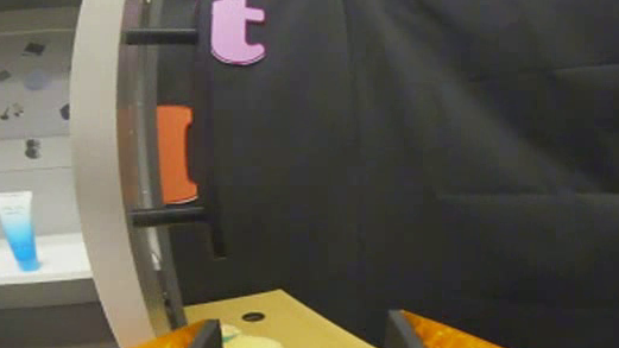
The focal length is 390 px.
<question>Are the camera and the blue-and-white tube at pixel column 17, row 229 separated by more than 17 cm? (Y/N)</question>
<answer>Y.</answer>
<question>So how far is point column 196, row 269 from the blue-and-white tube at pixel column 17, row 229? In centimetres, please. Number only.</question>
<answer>75.0</answer>
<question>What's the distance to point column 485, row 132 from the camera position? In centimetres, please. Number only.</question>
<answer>94.6</answer>
